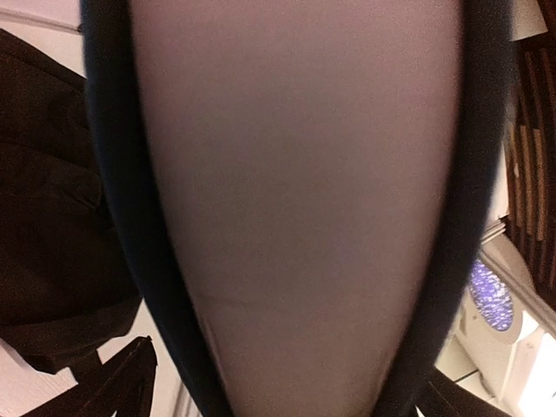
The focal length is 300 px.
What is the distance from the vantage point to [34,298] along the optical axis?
21.5 centimetres

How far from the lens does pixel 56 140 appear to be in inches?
13.37

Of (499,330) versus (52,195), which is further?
(499,330)

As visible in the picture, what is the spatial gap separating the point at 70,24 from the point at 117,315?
0.688 m

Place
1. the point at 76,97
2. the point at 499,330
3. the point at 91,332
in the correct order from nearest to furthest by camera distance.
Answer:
the point at 91,332, the point at 76,97, the point at 499,330

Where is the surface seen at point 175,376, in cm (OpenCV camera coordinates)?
(-16.7, 30.3, 43.9)

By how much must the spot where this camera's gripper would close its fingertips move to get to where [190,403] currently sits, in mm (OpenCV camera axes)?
(-138, 293, 323)

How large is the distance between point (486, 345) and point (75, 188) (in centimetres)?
421.1

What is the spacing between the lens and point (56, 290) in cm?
25.4

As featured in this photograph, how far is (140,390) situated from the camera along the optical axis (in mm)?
79

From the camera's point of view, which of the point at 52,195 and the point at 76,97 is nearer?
the point at 52,195

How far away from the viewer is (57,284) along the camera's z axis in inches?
10.30

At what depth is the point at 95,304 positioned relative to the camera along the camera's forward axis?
11.84 inches

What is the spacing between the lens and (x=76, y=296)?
28.1cm

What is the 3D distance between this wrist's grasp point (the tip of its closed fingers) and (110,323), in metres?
0.263

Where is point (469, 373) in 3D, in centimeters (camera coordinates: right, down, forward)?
(271.5, 232.0, 294.2)

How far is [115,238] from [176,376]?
10.38 inches

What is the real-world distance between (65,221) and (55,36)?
0.426 meters

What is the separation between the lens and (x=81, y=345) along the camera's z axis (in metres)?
0.228

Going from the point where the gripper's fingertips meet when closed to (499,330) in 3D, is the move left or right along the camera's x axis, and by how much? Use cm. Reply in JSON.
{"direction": "right", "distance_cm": 256.8}

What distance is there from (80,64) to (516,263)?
309.1 centimetres

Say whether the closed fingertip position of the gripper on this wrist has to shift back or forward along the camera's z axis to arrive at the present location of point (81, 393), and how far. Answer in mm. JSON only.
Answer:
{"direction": "back", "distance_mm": 41}

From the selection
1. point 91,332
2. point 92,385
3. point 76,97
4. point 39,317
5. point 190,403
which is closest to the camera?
point 92,385

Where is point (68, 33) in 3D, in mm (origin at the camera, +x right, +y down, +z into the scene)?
(-462, -387, 488)

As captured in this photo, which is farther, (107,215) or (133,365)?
(107,215)

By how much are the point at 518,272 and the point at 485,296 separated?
1047 mm

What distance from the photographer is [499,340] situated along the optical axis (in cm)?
237.9
